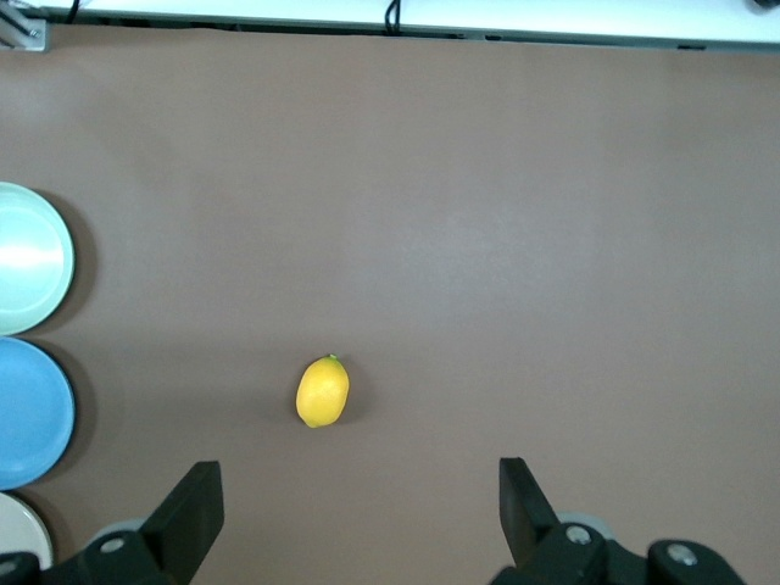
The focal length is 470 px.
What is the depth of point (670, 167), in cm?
62.9
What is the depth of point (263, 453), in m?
0.633
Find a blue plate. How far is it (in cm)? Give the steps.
Location: (37, 396)
Edges: (37, 349), (37, 478)
Apparent size = 478 - 349 = 129 px
Actual size ≈ 16.6 cm
Distance = focal length · actual size / apparent size = 470 · 16.6 / 129 = 60.5 cm
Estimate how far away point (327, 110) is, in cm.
63.2
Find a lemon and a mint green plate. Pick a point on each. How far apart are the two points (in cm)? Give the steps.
Lemon: pixel (323, 389), depth ≈ 57.1 cm
Mint green plate: pixel (37, 244), depth ≈ 62.4 cm
Difference in the image plane ≈ 43.2 cm
Depth difference = 62.4 - 57.1 = 5.3 cm
Total distance = √(difference in the image plane² + depth difference²) = √(43.2² + 5.3²) = 43.5 cm
